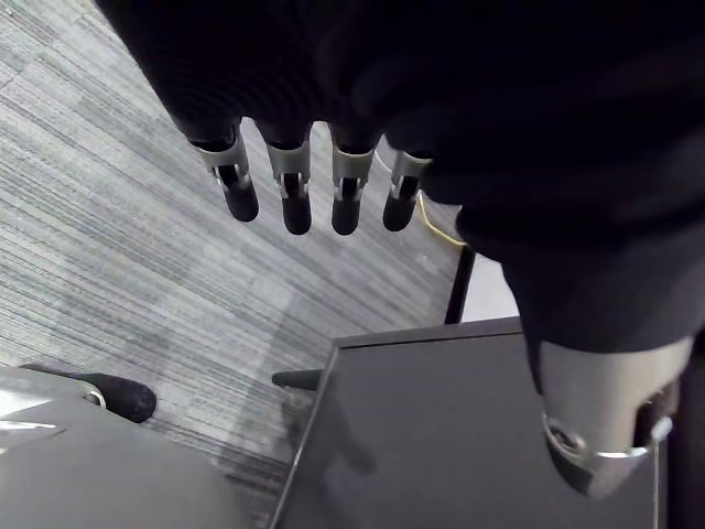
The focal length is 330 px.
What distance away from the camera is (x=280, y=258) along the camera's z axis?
690 mm

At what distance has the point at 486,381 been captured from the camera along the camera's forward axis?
0.890 ft

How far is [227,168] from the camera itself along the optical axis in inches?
5.15

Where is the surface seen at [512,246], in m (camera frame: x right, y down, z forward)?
(0.030, -0.005, 0.065)

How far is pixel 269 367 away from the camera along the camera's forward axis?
64.7 cm

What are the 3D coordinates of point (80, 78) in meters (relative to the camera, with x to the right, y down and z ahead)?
(-0.461, -0.321, 0.540)

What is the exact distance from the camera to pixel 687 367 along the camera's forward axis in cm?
17.5

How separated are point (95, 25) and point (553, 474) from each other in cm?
87.1

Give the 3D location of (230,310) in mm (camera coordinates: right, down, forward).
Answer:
(-244, 67, 621)

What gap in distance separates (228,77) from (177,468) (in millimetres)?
108

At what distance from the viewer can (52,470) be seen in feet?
0.252

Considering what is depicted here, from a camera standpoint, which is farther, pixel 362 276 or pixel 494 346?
pixel 362 276

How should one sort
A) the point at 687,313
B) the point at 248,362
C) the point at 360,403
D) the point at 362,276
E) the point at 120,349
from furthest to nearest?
1. the point at 362,276
2. the point at 248,362
3. the point at 120,349
4. the point at 360,403
5. the point at 687,313

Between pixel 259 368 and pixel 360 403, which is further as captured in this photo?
pixel 259 368

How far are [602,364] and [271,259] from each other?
65.6 centimetres

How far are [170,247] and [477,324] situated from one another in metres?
0.527

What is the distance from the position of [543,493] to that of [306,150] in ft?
0.775

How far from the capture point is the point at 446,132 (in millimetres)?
62

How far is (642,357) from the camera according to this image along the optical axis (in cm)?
6.4

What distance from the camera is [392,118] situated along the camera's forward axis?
0.227ft

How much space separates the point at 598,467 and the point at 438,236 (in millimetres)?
915

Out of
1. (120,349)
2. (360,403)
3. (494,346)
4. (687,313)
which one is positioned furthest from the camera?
(120,349)

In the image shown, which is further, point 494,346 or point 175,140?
point 175,140
